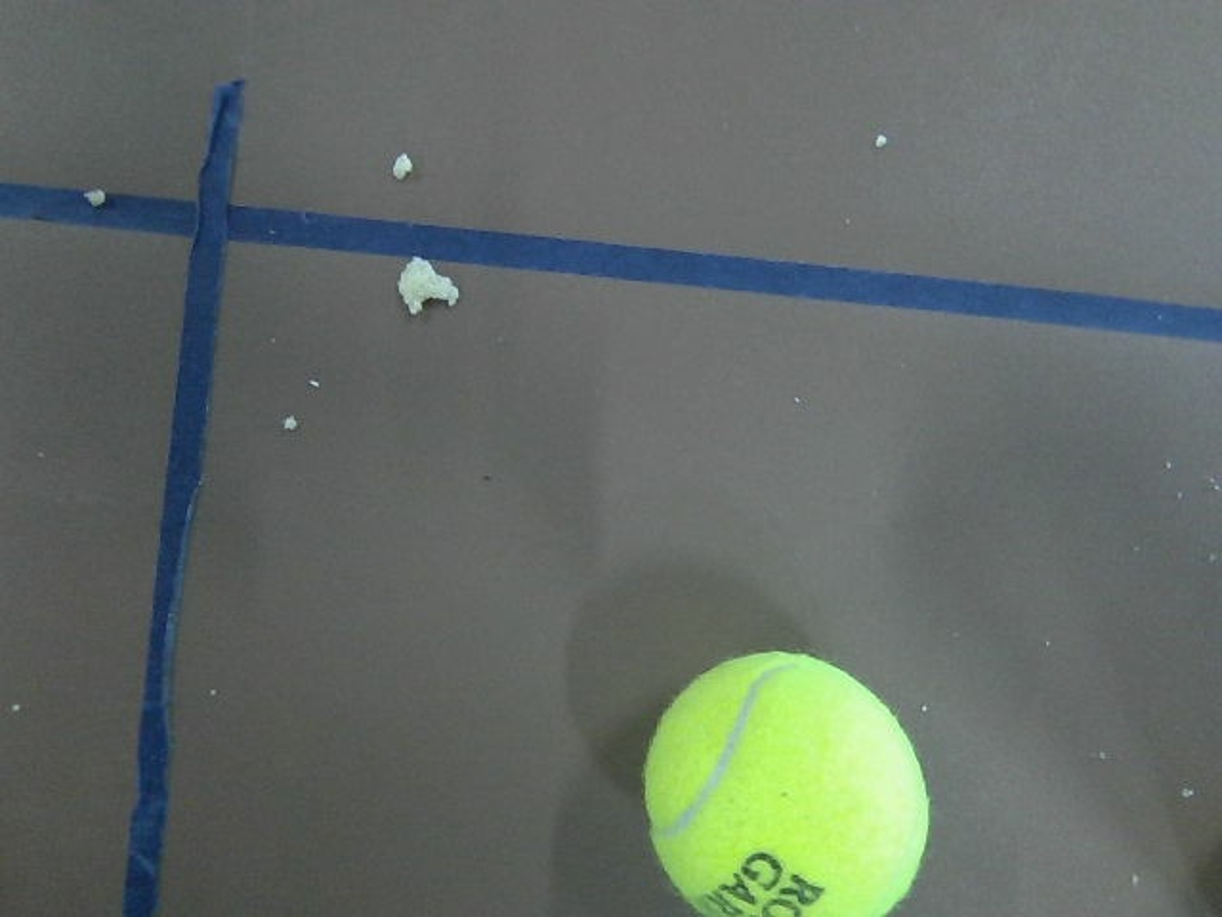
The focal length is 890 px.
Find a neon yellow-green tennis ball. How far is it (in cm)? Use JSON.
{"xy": [787, 801], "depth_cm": 18.8}
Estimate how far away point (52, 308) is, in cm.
24.2
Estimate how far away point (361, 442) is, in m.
0.245
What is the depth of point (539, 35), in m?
0.248
